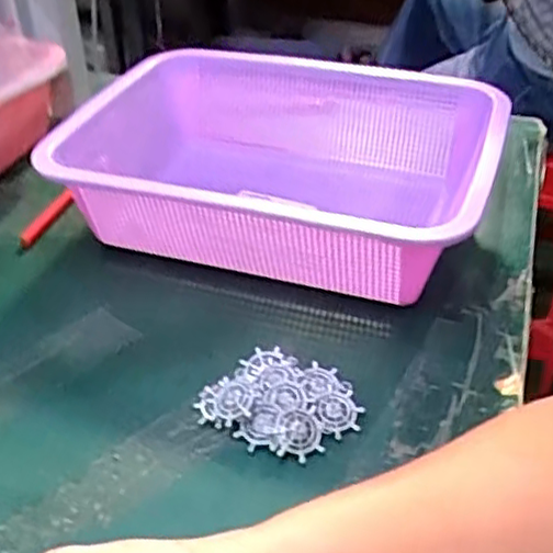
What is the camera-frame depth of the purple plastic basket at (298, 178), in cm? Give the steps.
Edges: (44, 136), (477, 227)
Physical size parallel to the image plane ≈ 32.9 cm
Size in the image = √((477 − 44)² + (227 − 136)²) = 442 px
Focal length ≈ 740 px
Depth = focal length × physical size ÷ size in the image = 740 × 32.9 ÷ 442 = 55.1 cm
